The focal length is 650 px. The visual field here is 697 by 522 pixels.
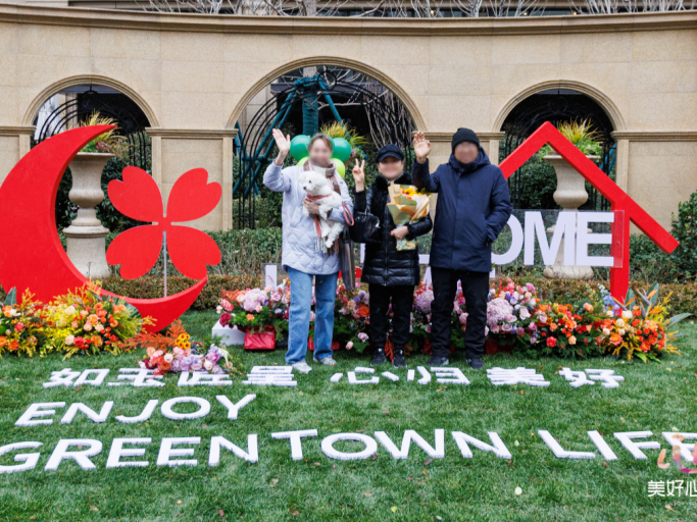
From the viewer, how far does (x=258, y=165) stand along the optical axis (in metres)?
11.5

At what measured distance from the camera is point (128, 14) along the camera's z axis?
982 centimetres

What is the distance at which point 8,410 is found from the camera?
4.04 metres

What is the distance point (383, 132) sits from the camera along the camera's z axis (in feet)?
46.7

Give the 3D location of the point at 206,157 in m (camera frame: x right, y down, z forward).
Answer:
(-2.21, -1.61, 10.16)

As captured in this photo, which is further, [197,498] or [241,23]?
[241,23]

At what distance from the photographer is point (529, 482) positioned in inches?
123

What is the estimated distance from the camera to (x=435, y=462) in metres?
3.33

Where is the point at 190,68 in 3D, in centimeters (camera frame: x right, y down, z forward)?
(-245, -298, 1013)

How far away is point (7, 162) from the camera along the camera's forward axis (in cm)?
972

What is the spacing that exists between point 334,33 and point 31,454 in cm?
838

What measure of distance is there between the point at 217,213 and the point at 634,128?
6550 mm

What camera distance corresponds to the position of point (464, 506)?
2884 mm

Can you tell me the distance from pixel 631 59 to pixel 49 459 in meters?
9.81

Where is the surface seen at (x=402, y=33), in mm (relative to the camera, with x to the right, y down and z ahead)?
(845, -3565, 10223)

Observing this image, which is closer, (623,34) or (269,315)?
(269,315)

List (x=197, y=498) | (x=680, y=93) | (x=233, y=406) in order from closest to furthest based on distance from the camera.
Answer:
(x=197, y=498) < (x=233, y=406) < (x=680, y=93)

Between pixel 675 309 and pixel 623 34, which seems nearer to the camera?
pixel 675 309

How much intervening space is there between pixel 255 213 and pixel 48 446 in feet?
27.8

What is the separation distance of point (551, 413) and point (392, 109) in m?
10.5

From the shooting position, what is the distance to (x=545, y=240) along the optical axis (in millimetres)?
6229

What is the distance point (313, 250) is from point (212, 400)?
1.37 meters

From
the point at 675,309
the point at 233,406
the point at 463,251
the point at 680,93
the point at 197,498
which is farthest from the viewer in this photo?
the point at 680,93
